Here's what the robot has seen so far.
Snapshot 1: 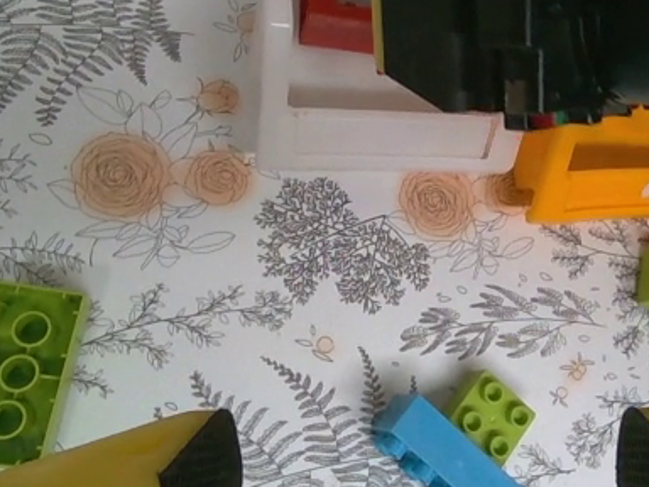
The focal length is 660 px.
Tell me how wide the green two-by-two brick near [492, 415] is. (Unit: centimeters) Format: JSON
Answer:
{"estimate_cm": 3.4}
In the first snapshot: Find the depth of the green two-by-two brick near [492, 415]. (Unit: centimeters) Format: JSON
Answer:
{"estimate_cm": 29.0}
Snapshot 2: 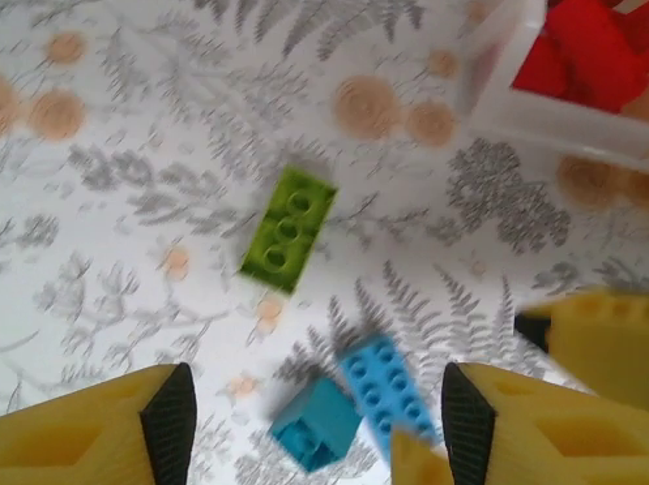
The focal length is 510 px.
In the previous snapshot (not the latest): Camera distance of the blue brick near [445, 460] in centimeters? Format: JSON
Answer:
{"estimate_cm": 26.6}
